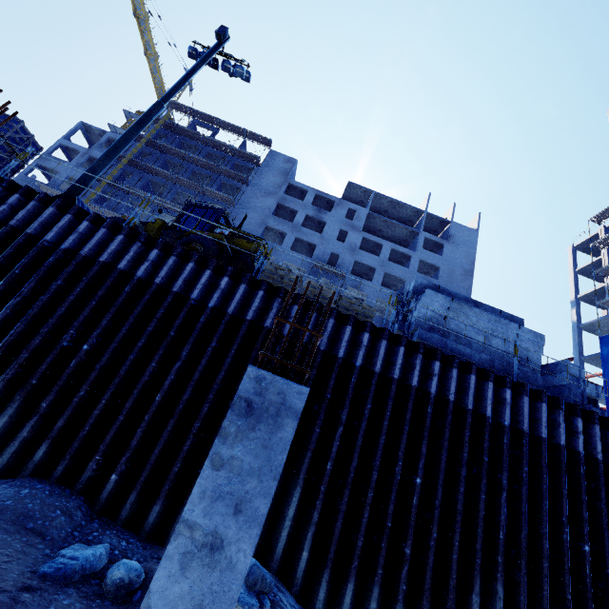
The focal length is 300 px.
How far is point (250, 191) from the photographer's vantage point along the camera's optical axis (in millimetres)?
40094

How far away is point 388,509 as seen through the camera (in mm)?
6441

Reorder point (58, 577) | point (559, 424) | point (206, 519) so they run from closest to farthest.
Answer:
point (206, 519) < point (58, 577) < point (559, 424)

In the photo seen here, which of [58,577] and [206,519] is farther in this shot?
[58,577]

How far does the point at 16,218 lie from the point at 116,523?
7708mm

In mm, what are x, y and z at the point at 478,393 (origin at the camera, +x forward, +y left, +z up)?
(7992, -4558, -2335)

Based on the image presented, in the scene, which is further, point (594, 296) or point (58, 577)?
point (594, 296)

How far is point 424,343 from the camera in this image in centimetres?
897

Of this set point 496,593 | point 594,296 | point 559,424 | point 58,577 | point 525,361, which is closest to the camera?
point 58,577

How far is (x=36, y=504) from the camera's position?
199 inches

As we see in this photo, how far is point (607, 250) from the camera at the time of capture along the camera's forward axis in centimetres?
3441

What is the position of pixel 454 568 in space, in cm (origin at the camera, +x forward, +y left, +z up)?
(620, -305, -537)

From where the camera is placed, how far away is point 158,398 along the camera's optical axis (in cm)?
662

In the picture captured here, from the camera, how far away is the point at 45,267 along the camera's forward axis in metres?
7.41

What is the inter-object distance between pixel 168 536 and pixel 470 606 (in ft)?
19.8

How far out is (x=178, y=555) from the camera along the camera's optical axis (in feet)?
7.20

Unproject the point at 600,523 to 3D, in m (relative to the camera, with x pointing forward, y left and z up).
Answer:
(7.03, -6.84, -5.06)

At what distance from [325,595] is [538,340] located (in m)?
9.14

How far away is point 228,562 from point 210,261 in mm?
7038

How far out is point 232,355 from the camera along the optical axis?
7.25m

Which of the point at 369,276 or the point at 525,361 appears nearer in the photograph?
the point at 525,361

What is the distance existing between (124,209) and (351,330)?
3907 cm

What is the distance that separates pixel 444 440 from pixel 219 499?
6506mm
